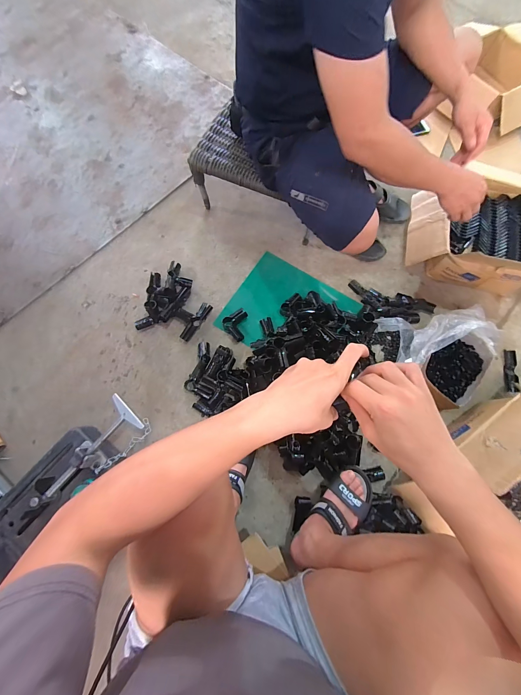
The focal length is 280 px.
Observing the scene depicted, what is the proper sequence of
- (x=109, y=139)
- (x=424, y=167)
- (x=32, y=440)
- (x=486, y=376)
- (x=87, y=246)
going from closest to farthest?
(x=424, y=167) → (x=32, y=440) → (x=486, y=376) → (x=87, y=246) → (x=109, y=139)

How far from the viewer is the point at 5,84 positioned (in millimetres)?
1132

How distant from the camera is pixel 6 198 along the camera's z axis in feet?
3.225

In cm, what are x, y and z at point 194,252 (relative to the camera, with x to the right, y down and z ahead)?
(-22.2, -32.0, 93.3)

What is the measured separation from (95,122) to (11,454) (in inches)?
47.67

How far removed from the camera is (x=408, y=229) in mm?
937

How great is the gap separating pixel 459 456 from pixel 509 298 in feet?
2.929

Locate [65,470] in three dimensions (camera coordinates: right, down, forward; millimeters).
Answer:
(-444, 278, 652)

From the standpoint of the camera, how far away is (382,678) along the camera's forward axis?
1.133 ft

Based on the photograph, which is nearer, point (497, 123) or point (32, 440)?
point (32, 440)

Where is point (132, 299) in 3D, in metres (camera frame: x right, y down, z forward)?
(-0.403, -0.151, 0.883)

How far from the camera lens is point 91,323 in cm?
85.8

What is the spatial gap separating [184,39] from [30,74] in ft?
2.184

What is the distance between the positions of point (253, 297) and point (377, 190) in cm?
57.5

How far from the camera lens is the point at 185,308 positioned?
0.852 metres

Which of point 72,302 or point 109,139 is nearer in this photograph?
point 72,302

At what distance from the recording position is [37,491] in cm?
63.6

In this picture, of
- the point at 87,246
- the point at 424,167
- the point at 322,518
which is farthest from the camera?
the point at 87,246

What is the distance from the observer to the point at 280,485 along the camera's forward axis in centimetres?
74.4

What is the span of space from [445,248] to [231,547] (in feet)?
3.010

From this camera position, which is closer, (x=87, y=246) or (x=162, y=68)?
(x=87, y=246)

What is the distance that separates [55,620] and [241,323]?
2.288ft

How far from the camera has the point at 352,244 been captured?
1.894 feet
